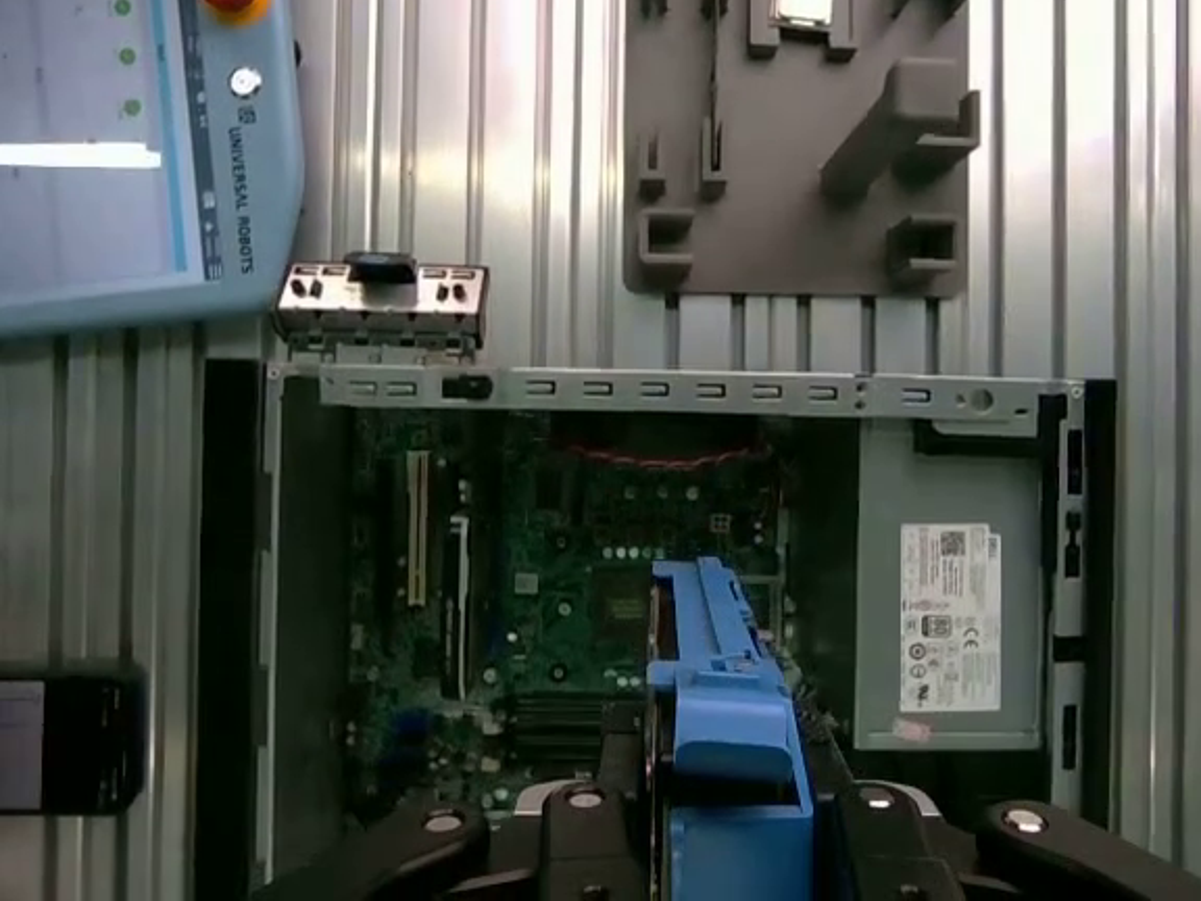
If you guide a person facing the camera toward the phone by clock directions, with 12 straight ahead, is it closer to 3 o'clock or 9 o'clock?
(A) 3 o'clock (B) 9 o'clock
A
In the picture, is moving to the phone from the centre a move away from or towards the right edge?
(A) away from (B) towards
A
